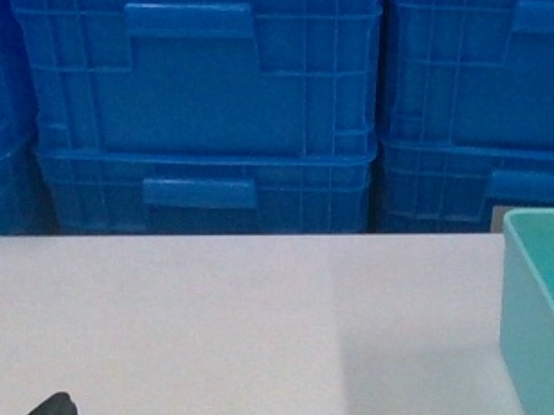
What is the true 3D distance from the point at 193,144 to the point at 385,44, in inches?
7.9 in
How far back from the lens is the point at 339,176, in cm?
66.3 cm
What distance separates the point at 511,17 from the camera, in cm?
61.4 cm
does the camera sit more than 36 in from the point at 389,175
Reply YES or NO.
NO
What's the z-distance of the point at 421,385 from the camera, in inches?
18.1 in
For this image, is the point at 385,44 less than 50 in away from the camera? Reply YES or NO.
YES
